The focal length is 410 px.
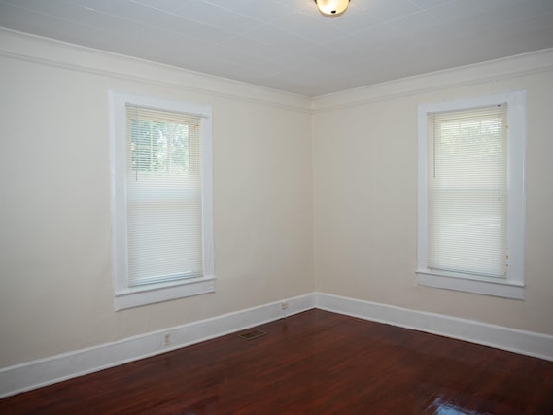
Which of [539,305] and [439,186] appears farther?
[439,186]

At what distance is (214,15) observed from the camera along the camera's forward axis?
289 cm

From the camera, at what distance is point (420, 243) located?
14.8 feet

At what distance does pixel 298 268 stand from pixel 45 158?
321cm

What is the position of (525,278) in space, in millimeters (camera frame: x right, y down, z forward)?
(2333, 665, 3783)

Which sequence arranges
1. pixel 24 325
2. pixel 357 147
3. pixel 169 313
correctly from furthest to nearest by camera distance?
pixel 357 147
pixel 169 313
pixel 24 325

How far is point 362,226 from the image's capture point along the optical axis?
5.03m

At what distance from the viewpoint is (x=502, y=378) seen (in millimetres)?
3282

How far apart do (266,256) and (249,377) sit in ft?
5.82

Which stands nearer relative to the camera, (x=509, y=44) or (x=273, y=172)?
(x=509, y=44)

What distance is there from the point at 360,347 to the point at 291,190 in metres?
2.15

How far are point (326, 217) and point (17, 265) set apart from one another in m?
3.51

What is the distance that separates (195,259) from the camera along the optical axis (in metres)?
4.35

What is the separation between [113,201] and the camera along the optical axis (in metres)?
3.71

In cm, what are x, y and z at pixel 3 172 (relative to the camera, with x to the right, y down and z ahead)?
(-210, -27, 318)

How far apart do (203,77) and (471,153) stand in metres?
2.89

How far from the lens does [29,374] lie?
3246mm

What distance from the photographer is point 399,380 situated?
3.30m

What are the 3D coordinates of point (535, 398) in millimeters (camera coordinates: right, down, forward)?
(1901, 1403, 2954)

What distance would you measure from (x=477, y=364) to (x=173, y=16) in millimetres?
3756

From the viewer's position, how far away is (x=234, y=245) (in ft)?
15.3

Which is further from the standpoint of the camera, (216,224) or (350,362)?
(216,224)

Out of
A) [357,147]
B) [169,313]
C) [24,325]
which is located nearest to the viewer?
[24,325]
